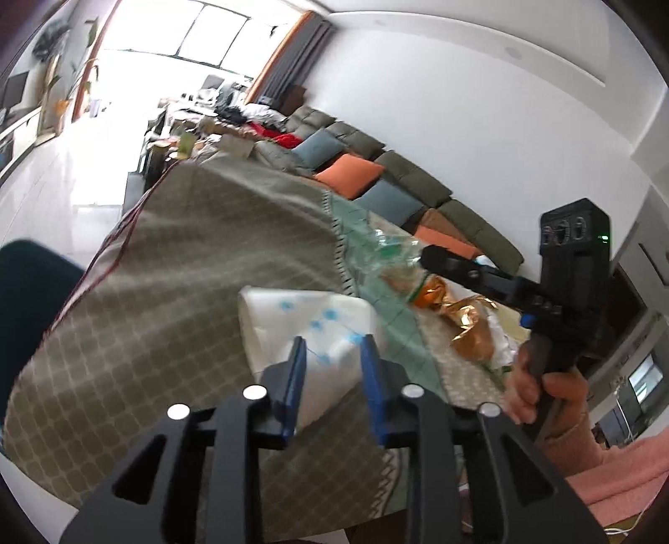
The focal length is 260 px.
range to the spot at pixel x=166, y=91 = 7.9 feet
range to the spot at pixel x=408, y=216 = 5.0 feet
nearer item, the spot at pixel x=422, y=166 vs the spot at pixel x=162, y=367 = the spot at pixel x=162, y=367
